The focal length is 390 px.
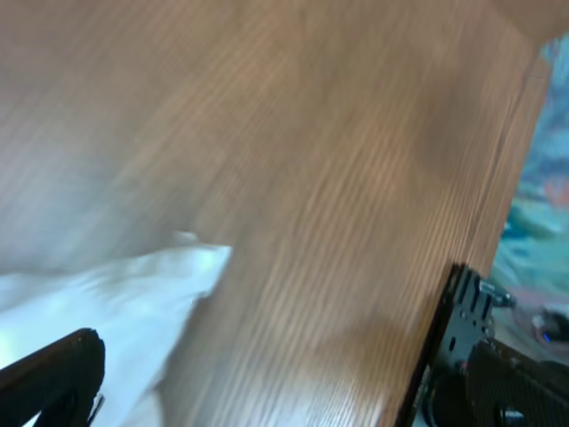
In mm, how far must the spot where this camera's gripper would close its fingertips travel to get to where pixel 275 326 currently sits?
286

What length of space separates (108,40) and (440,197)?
1.316 feet

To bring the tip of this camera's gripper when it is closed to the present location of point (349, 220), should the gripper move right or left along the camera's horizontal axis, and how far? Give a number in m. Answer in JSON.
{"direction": "right", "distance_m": 0.071}

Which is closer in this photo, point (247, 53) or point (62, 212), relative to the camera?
point (62, 212)

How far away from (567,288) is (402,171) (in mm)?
893

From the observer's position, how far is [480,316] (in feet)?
1.450

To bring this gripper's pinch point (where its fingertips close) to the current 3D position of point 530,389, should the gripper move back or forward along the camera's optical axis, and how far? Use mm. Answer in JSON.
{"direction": "back", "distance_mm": 24}

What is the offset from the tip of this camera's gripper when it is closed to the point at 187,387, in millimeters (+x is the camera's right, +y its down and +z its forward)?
(-84, 116, 237)

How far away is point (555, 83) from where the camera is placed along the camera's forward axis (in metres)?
0.673

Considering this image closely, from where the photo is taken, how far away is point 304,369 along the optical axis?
37.5 centimetres

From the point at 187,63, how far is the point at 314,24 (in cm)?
16.3

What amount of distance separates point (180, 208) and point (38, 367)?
288 millimetres

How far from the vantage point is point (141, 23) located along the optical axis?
1.200ft

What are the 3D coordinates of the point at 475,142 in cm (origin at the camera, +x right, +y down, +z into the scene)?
(26.0, -9.6, 51.8)

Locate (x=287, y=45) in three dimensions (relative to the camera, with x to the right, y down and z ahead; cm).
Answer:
(0.3, -18.6, 42.6)

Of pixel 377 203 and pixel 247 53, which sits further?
pixel 377 203

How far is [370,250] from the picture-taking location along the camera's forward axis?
0.425 meters

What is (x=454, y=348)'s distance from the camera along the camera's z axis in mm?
419

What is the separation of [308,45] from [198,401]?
383 mm

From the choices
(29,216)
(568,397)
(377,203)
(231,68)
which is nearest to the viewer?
(568,397)

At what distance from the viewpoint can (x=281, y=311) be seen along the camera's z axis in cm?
37.6

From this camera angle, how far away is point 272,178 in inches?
15.50

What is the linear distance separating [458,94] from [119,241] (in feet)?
1.515

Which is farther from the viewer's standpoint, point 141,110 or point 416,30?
point 416,30

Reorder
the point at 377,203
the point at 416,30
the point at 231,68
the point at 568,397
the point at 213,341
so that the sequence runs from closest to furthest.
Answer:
the point at 568,397
the point at 213,341
the point at 231,68
the point at 377,203
the point at 416,30

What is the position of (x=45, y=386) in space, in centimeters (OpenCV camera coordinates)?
(-4.6, 3.3, 7.3)

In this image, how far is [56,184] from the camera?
1.040ft
